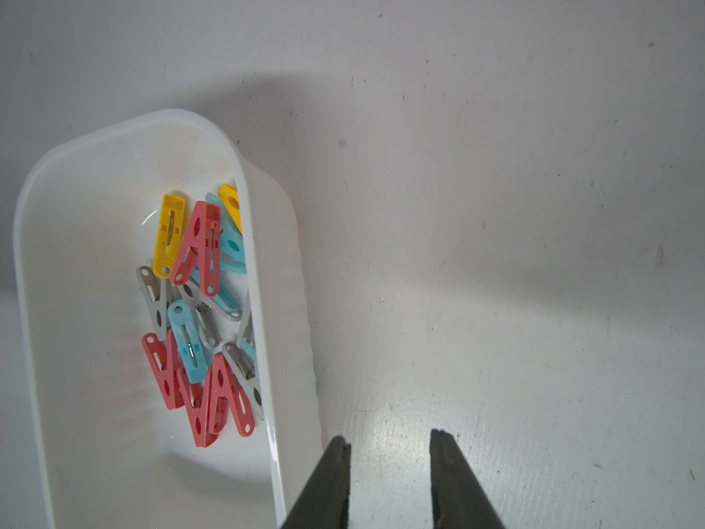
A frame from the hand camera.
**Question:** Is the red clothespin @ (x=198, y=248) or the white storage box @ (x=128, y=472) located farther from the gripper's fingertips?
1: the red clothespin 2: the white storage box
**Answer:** 2: the white storage box

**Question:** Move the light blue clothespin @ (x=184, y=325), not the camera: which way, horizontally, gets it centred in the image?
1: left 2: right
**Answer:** 2: right

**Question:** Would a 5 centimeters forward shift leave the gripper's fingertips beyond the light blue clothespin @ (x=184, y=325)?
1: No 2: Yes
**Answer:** 1: No

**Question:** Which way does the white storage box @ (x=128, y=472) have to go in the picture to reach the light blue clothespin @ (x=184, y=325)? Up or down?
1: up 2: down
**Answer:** 1: up

